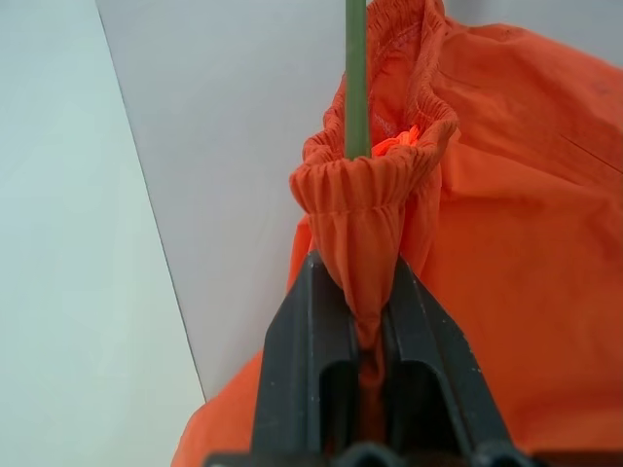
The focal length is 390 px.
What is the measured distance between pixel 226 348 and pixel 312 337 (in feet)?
0.831

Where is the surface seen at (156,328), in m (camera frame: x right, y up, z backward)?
(-0.130, -0.080, -0.323)

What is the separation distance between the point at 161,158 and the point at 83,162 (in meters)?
0.102

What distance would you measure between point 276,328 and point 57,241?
0.404 m

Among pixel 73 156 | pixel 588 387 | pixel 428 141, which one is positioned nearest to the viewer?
pixel 428 141

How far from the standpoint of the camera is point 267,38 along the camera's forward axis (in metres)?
0.337

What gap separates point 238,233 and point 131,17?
28.9 centimetres

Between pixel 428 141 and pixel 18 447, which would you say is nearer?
pixel 428 141

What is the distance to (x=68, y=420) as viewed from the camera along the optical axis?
0.336 meters

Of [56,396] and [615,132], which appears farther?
[56,396]

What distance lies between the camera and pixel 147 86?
14.98 inches

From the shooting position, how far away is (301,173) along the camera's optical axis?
64 millimetres

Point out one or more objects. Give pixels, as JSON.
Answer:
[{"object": "hanger", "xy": [354, 78]}, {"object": "shorts", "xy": [507, 242]}]

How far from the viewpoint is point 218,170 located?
1.082 ft

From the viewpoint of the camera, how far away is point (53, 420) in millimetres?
342

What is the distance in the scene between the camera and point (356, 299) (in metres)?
0.066

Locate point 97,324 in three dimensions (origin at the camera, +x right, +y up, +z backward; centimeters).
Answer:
(-19.3, -8.2, -34.5)

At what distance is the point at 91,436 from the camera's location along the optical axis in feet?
1.065
